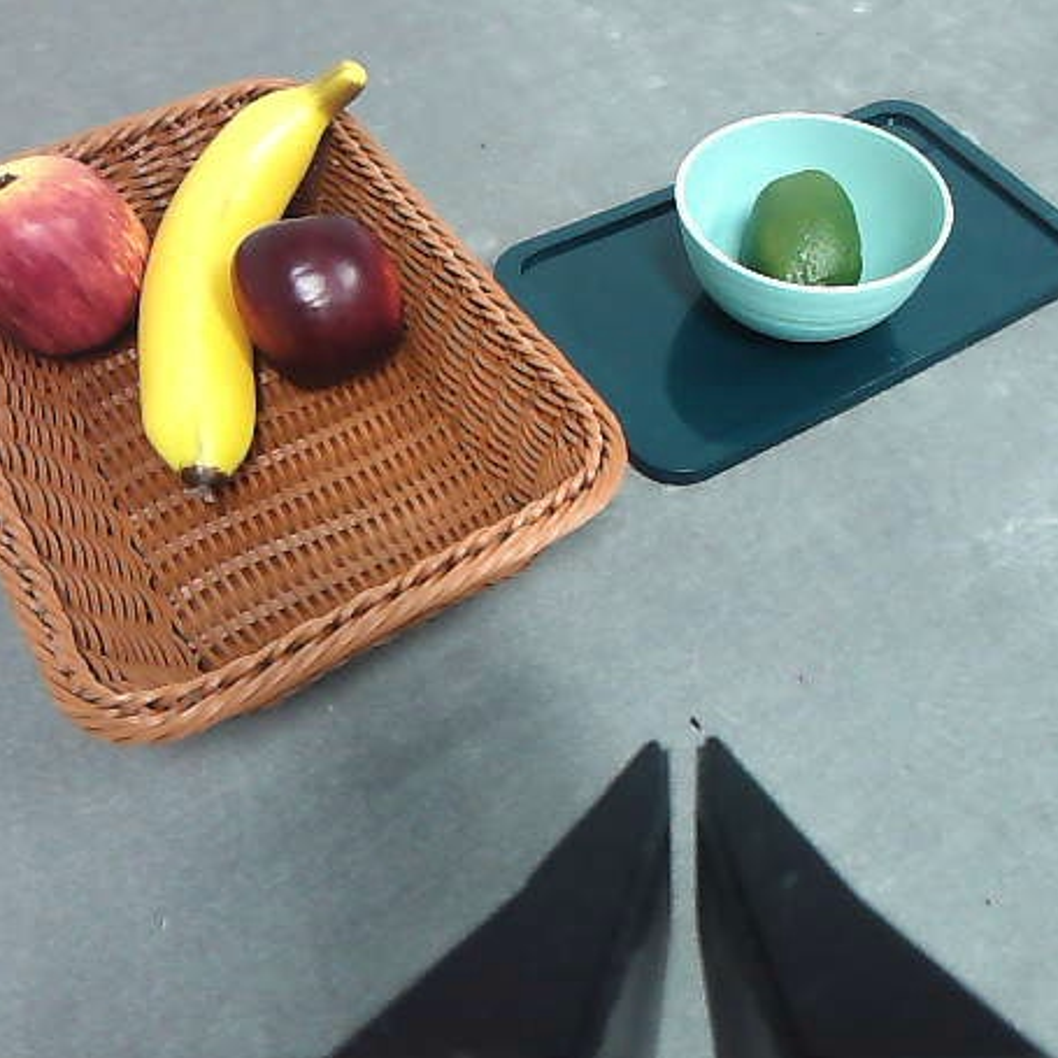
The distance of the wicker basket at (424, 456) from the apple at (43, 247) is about sixteen centimetres.
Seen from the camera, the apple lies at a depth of forty centimetres.
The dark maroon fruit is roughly six centimetres across.
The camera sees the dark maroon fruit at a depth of forty-one centimetres.
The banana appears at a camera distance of forty-three centimetres.
